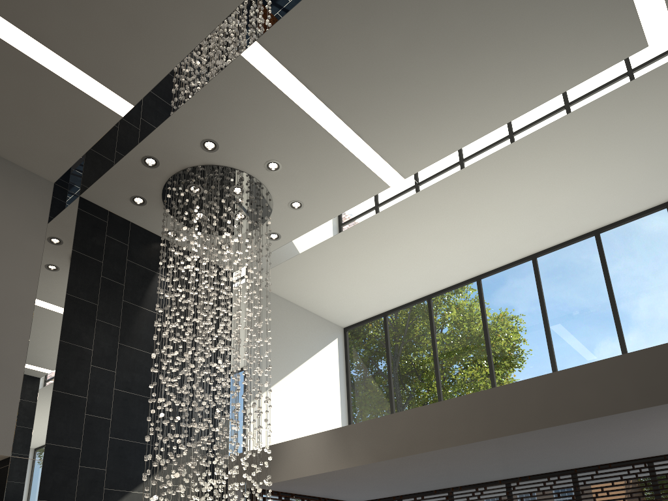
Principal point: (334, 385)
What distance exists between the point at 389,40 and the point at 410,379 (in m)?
5.11

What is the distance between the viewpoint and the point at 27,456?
17.7ft

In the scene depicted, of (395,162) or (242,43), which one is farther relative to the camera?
(395,162)

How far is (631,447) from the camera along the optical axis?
5.99 meters

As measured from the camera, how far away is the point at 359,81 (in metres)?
5.23

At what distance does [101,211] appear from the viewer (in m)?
6.75

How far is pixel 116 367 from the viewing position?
6.39 metres

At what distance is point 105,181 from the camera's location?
6.36 meters

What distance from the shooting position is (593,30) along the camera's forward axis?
15.9ft

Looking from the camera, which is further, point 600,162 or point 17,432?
point 600,162

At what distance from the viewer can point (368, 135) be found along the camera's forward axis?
5858 mm

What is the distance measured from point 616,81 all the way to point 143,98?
177 inches

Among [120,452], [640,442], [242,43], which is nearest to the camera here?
[242,43]

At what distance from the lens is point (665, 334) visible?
676 cm

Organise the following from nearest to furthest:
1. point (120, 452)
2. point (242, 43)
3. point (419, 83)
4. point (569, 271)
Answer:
point (242, 43)
point (419, 83)
point (120, 452)
point (569, 271)

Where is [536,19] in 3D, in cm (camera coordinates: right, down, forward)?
(170, -307, 472)

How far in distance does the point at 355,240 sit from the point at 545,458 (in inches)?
146

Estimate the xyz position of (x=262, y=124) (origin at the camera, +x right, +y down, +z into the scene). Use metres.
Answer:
(-0.72, -2.63, 5.67)

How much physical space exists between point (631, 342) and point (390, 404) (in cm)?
360

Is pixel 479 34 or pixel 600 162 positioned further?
pixel 600 162

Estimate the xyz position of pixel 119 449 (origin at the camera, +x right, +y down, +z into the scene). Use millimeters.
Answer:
(-2350, 703, 6167)

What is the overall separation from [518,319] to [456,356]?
1.05 metres

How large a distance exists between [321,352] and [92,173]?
4.47 meters
